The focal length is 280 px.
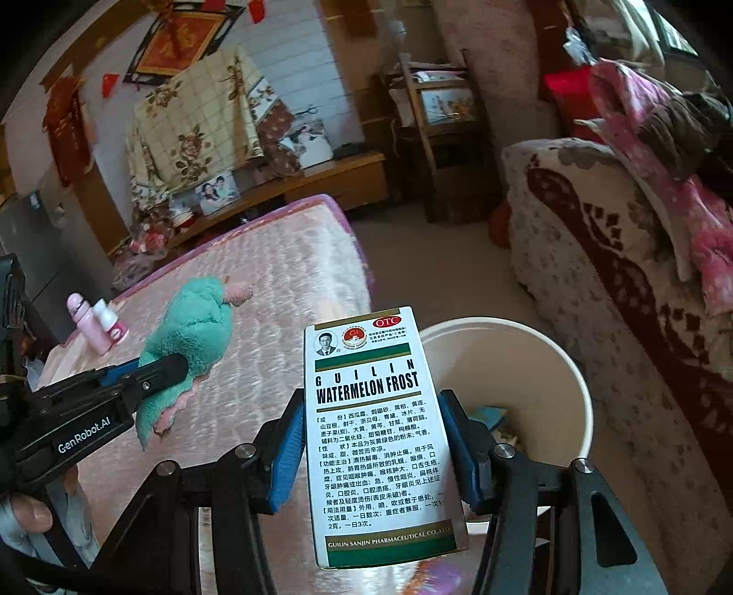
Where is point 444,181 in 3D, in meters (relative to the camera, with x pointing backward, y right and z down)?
(-1.152, 0.350, -0.661)

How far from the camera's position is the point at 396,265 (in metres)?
1.177

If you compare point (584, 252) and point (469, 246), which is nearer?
point (584, 252)

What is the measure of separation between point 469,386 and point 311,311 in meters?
0.273

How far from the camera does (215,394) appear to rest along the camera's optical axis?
26.8 cm

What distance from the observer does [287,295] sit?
0.367 m

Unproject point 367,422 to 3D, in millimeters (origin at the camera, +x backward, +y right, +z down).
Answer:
(-95, 0, 34)

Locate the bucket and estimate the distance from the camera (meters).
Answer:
(541, 362), 0.313 meters

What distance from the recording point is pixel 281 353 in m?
0.287

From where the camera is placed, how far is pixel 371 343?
114mm

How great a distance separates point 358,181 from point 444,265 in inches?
25.69

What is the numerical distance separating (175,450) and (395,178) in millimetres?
1698

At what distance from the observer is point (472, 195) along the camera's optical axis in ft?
3.929

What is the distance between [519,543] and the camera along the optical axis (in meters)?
0.040

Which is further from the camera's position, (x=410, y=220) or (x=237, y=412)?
(x=410, y=220)

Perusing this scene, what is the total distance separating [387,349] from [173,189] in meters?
1.869

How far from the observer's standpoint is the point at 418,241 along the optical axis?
1.275 m

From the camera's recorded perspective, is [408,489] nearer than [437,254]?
Yes
